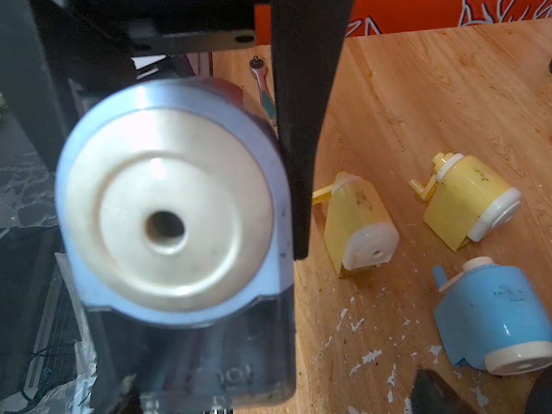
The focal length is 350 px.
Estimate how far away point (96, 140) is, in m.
0.070
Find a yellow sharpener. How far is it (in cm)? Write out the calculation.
Position in the image: (361, 234)
Endpoints: (341, 172), (371, 267)
Size in pixels = sqrt((371 - 341)**2 + (267 - 172)**2) = 100 px
True size ~ 9.0 cm
Distance from the camera = focal length * true size / size in pixels = 350 * 9.0 / 100 = 31.5 cm
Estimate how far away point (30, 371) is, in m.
0.312
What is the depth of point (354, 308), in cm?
34.5
